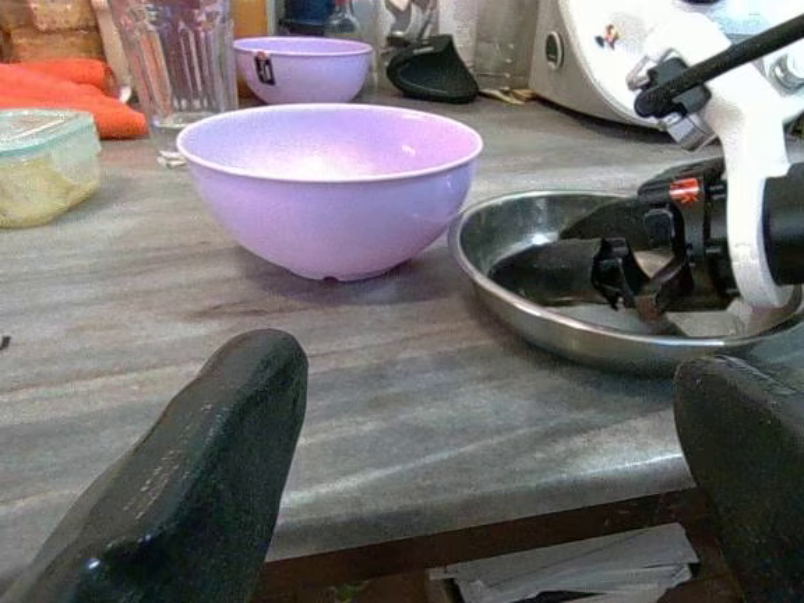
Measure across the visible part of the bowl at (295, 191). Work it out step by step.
Real size ≈ 11.5 cm
Edges: (198, 191), (466, 191)
Size in the image = 466 - 198 = 268 px
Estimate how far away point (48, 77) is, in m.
0.50
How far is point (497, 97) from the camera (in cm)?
69.0
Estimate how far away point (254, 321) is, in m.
0.24
